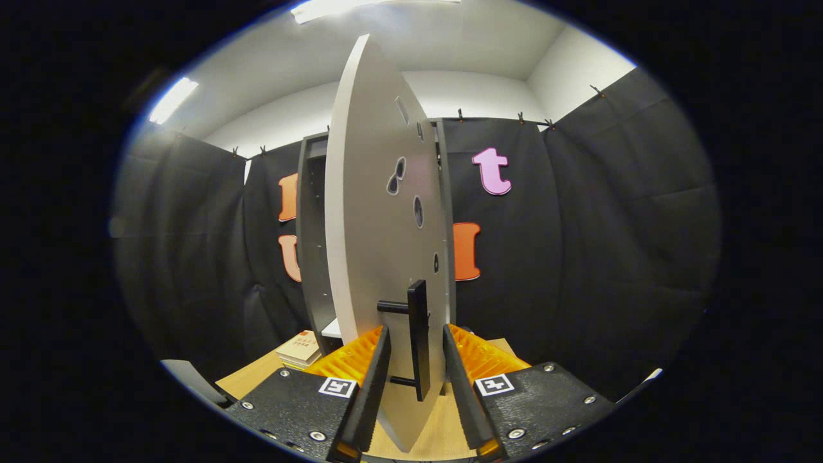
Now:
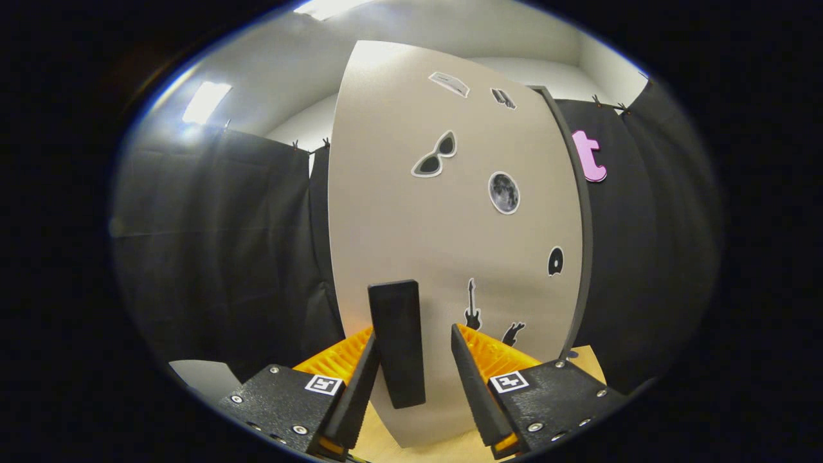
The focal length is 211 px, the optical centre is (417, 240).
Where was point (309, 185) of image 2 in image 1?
[244, 191]
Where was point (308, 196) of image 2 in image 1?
[242, 202]
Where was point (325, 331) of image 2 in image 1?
[262, 330]
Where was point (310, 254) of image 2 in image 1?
[242, 258]
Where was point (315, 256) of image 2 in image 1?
[247, 260]
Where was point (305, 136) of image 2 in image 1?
[241, 142]
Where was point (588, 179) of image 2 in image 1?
[490, 192]
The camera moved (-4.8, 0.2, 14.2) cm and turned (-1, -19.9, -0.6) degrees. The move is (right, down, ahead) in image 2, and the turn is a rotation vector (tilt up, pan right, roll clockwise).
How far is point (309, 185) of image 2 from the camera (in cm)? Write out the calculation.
In image 1: (244, 191)
Lens distortion: too large to triangulate
Depth by eye ≈ 117.9 cm
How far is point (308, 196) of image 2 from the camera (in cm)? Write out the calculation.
In image 1: (242, 202)
Lens distortion: too large to triangulate
Depth by eye ≈ 117.3 cm
